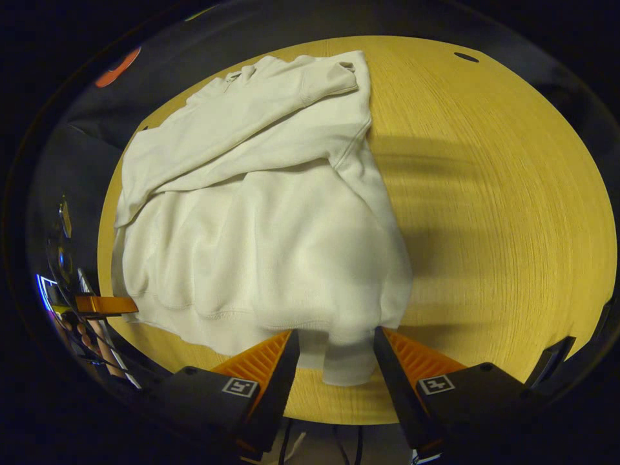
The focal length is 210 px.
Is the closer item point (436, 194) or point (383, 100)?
point (436, 194)

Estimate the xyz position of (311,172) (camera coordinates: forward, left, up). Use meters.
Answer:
(0.163, 0.000, 0.056)

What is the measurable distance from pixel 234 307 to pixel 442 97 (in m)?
0.329

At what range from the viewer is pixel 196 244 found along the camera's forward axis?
7.31 inches

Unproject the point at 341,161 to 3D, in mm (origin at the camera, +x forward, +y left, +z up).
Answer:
(140, -21, 58)

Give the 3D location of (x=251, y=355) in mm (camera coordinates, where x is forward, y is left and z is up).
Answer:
(101, 38, -83)

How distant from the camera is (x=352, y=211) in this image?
15.0 centimetres

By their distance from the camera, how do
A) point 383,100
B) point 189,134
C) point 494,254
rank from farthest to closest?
point 189,134 > point 383,100 > point 494,254

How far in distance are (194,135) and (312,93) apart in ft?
0.631

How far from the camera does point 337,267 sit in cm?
14.3

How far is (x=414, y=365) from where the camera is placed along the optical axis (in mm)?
75

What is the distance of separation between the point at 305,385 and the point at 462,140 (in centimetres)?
29.2

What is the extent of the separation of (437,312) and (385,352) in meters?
0.056

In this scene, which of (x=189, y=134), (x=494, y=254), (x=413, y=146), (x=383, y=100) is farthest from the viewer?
(x=189, y=134)

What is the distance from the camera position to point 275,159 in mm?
162

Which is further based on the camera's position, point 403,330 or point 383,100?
point 383,100

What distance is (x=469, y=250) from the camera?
12.1 cm

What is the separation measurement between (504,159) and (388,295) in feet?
0.596

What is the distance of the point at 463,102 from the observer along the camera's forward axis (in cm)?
14.2

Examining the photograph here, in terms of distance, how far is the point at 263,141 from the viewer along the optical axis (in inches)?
7.21

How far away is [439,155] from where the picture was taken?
14.2 cm

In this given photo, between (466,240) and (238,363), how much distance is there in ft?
0.589

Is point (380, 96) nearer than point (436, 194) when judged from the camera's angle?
No
